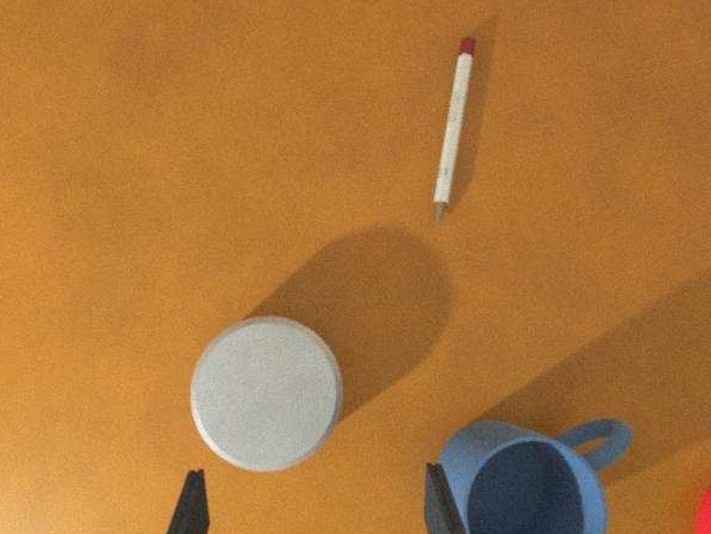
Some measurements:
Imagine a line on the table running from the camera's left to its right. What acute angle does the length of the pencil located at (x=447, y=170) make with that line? around 79°
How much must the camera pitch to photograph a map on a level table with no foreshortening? around 9°
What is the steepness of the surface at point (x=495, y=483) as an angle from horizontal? around 0°
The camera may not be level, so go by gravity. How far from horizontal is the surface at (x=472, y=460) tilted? around 90°
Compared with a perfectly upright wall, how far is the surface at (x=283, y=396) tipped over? around 90°
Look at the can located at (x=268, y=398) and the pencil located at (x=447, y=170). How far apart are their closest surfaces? around 10.4 centimetres
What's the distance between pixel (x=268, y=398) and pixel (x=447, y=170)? around 18.0 centimetres
